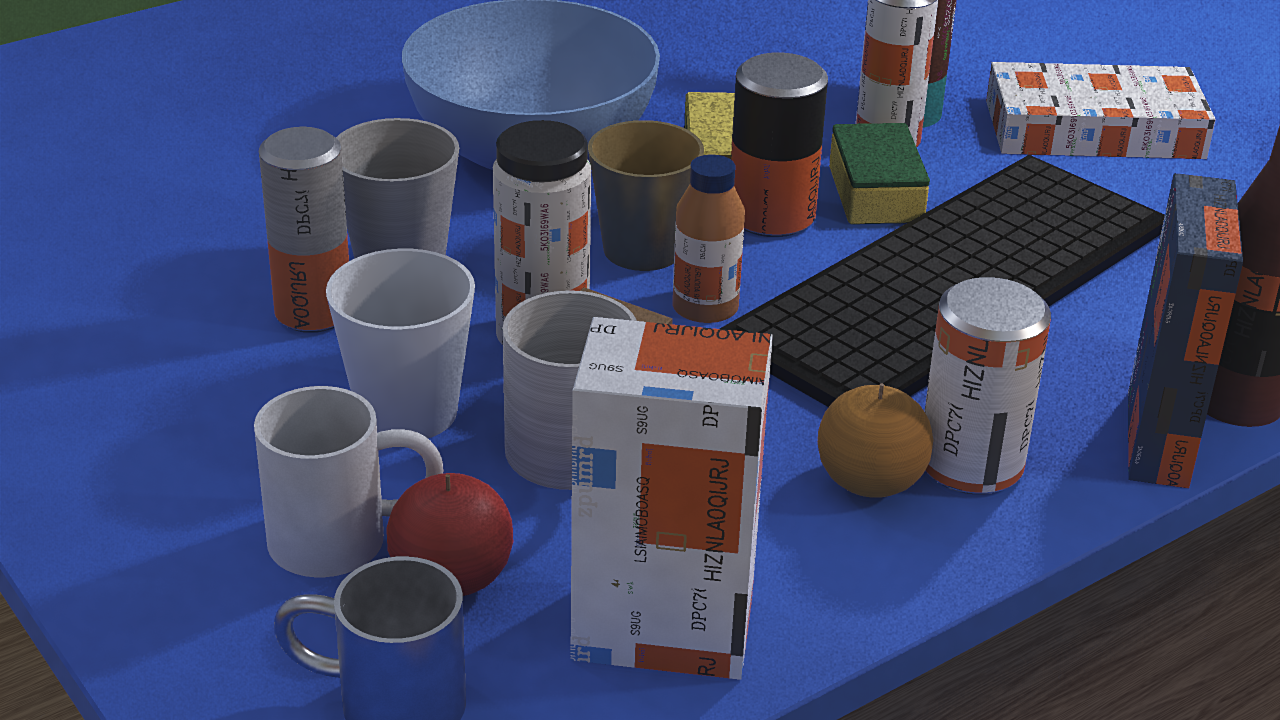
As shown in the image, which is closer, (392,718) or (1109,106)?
(392,718)

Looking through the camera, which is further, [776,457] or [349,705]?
[776,457]

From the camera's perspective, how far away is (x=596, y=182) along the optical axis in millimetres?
1386

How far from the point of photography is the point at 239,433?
1.246 m

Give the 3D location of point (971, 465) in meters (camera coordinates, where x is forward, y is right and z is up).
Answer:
(1.197, 0.201, -0.064)

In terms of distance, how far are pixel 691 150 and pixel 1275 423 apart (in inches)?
17.36

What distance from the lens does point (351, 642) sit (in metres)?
0.997

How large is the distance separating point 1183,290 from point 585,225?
1.237 ft

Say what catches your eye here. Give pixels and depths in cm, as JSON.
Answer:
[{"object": "can", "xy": [778, 141], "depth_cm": 140.5}]

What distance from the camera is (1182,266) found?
1.137m

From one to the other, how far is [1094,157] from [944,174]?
128 mm

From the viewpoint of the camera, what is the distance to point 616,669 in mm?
1081

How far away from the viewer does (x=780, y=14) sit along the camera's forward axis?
5.804ft

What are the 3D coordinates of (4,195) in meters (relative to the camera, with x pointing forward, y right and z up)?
(1.477, -0.477, 0.123)

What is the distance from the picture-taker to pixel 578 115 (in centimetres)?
143.9

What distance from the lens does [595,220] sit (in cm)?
146.9

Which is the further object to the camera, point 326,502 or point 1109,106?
point 1109,106

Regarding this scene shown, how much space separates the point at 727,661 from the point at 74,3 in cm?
208.4
